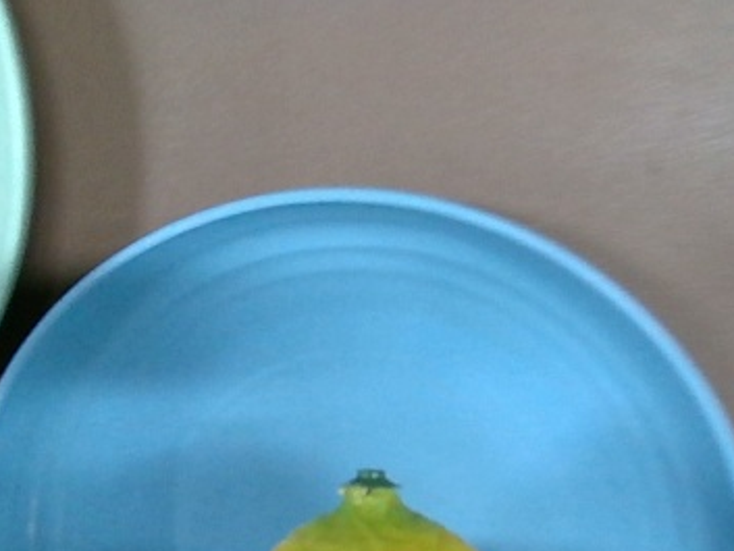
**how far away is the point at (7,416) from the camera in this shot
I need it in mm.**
197 millimeters

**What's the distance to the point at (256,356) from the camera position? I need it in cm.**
20.8 centimeters

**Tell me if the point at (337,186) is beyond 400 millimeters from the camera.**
no

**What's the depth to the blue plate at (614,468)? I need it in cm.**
19.1 centimeters

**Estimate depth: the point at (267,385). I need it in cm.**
20.9 centimeters

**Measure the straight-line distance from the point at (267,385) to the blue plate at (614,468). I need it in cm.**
9.1 centimeters

